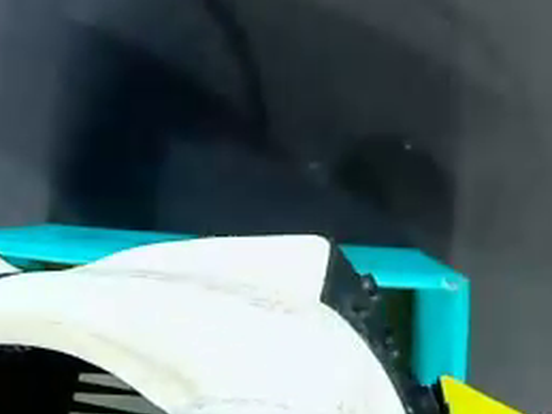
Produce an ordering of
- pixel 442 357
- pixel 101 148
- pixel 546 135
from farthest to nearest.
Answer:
pixel 101 148
pixel 546 135
pixel 442 357

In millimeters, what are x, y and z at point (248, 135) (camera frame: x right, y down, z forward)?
(-25, -61, 390)

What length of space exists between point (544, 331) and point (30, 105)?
562 mm

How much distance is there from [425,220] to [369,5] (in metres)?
0.202

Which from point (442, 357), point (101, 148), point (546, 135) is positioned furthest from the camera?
point (101, 148)

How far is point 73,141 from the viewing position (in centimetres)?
41.4

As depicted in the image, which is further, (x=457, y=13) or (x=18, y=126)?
(x=18, y=126)

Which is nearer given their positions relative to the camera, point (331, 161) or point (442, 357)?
point (442, 357)

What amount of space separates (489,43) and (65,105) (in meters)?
0.415

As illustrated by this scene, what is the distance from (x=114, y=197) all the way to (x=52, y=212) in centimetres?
7.7

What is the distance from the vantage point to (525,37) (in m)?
0.356

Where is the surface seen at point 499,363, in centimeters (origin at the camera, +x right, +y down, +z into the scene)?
(19.9, 14.8, 36.1)

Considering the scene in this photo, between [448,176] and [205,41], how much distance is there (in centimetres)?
25.2

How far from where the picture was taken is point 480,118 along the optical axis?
0.363m

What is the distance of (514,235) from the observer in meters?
0.359

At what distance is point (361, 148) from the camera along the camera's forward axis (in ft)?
1.237

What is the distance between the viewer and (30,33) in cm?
42.4

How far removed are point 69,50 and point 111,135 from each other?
111 mm

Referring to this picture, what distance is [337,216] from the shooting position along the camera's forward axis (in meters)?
0.380

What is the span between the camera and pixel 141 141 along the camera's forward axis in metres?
0.403

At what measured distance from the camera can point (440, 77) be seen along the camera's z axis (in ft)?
1.206

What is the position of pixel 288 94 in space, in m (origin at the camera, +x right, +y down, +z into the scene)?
(0.009, -0.096, 0.385)
